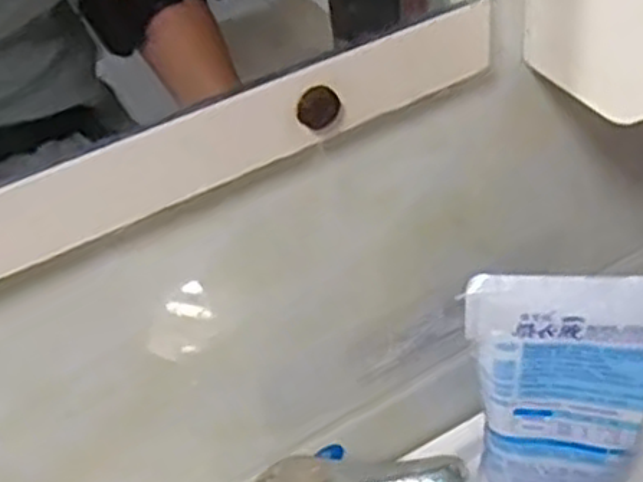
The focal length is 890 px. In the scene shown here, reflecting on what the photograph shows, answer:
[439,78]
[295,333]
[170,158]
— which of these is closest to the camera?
[170,158]

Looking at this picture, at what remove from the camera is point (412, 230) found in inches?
20.90

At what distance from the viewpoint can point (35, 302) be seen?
16.30 inches

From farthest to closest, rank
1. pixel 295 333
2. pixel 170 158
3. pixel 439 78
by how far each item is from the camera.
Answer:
1. pixel 295 333
2. pixel 439 78
3. pixel 170 158

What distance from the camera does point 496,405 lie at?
55.5 cm

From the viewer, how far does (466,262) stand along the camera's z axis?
22.25 inches

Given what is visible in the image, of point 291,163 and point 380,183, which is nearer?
point 291,163

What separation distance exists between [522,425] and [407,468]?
0.126m

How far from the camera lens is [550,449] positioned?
22.08 inches

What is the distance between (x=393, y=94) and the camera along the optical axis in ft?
1.450

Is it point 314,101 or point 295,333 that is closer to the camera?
point 314,101

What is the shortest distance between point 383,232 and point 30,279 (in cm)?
19.7

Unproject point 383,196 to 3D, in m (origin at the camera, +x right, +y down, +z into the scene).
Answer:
(0.035, -0.024, 0.494)

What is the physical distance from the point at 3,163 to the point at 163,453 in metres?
0.497

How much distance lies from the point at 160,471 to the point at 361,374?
135 mm

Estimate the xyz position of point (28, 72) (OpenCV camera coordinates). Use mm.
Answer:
(-284, -163, 926)

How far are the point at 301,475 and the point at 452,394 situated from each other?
16.5 centimetres

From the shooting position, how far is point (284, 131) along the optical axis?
0.420 meters

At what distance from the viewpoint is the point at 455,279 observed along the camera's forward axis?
0.567 metres

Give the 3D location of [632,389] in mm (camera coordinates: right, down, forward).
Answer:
(191, 91, 529)

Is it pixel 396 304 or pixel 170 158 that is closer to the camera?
pixel 170 158

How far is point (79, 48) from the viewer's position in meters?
1.004

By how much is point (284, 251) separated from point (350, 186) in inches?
1.92
